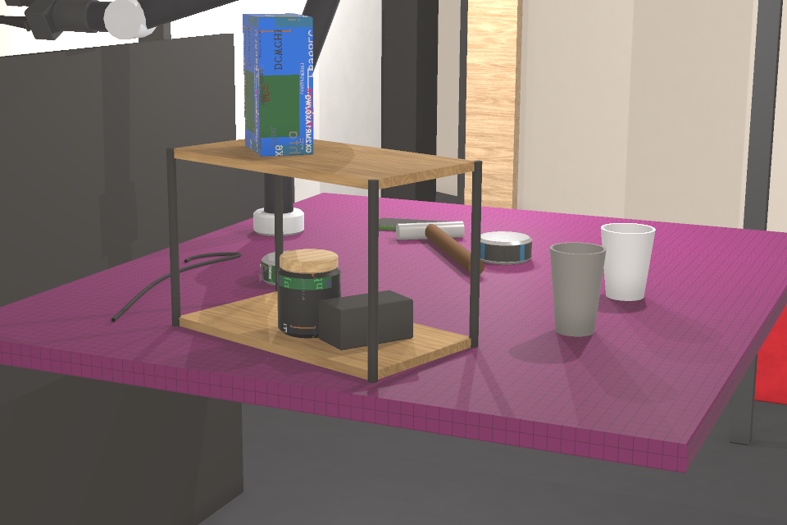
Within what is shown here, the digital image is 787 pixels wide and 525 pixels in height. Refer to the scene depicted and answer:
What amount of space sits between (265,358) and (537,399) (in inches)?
13.08

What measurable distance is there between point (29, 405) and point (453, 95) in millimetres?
4268

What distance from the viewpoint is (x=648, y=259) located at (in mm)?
1807

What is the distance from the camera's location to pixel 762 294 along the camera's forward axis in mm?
1855

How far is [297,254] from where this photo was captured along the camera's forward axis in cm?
160.3

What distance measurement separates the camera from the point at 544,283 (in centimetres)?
190.7

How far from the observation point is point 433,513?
9.007ft

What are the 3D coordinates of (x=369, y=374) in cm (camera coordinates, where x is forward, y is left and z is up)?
(146.3, 2.7, -12.3)

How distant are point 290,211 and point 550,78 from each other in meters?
3.626

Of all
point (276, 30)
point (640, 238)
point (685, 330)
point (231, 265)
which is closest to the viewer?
point (276, 30)

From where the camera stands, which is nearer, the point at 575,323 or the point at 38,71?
the point at 575,323

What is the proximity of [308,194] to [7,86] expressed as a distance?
161.6 centimetres

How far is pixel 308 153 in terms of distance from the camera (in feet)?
5.218

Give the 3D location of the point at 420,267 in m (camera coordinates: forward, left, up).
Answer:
(2.001, -0.040, -0.007)

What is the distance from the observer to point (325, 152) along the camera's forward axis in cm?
161.2

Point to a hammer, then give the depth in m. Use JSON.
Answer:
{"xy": [439, 239], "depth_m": 2.100}

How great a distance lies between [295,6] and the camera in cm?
350.8
